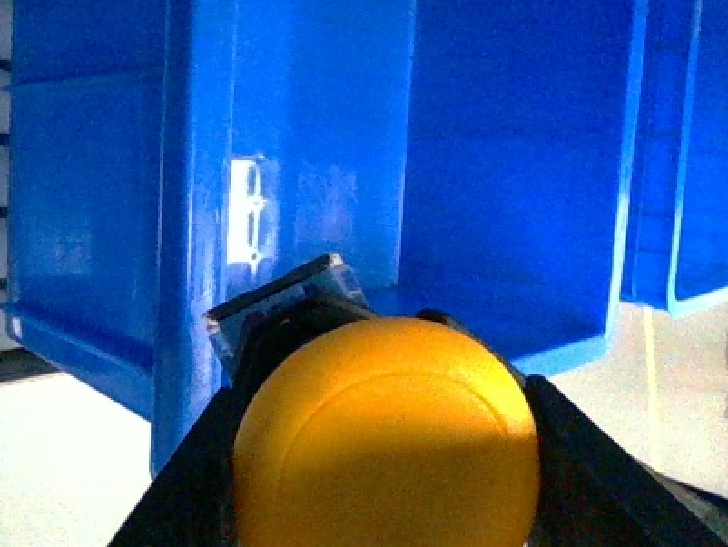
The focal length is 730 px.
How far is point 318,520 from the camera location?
8.1cm

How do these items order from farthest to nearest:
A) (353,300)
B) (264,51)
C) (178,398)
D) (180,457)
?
(264,51) → (178,398) → (353,300) → (180,457)

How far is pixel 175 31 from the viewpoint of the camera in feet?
0.675

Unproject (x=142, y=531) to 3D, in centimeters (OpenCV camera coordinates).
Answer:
(-2.2, 2.6, 7.2)

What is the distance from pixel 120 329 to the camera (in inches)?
10.44

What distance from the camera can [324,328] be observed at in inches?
4.26

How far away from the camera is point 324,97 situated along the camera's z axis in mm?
482

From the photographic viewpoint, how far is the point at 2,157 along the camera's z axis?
0.356m

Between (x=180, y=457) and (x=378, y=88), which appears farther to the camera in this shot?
(x=378, y=88)

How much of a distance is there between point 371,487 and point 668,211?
557mm

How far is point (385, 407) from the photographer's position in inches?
3.23

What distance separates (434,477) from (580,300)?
42.2 centimetres

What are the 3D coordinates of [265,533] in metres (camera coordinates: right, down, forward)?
(-0.011, 0.029, 0.081)

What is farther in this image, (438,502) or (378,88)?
(378,88)

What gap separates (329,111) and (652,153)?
0.265m

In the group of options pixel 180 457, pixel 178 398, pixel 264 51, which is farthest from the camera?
pixel 264 51

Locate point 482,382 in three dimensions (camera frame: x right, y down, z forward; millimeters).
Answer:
(13, 12, 85)

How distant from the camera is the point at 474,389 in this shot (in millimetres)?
84

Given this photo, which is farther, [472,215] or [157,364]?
[472,215]

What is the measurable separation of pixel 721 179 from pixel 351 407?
81.4 centimetres

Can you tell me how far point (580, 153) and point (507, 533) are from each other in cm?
41.9

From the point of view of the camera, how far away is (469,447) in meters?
0.084

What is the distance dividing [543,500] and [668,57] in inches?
21.46
